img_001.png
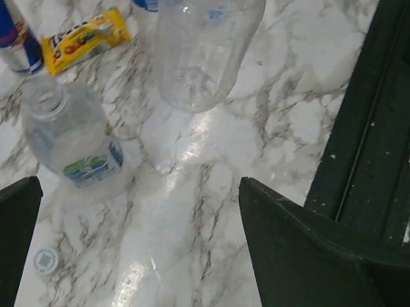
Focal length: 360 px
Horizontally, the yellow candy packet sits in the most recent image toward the left.
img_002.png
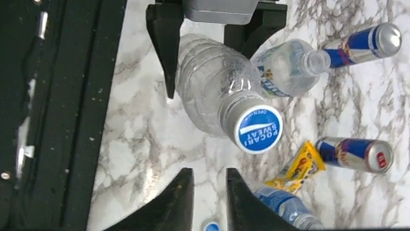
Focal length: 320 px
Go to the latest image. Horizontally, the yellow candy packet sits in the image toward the right.
